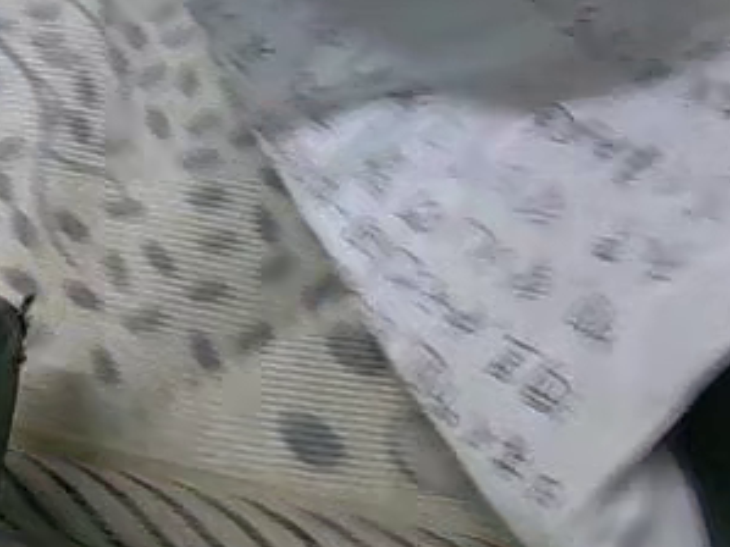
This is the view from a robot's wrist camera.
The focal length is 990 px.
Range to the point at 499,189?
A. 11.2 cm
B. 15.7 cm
A.
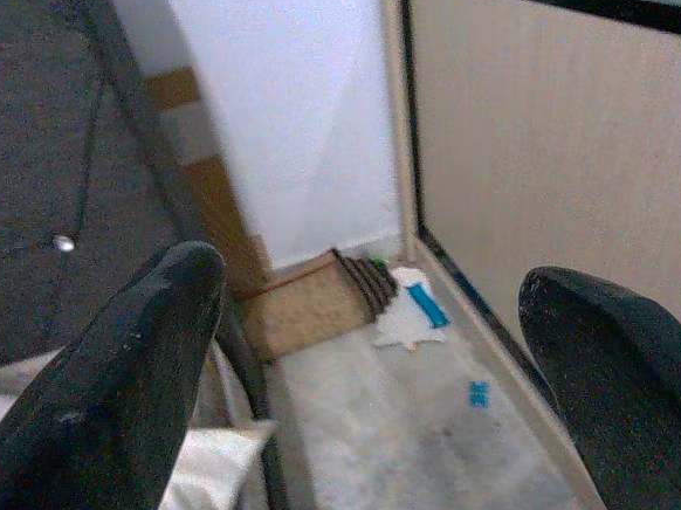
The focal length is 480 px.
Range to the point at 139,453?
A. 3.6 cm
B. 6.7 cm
B.
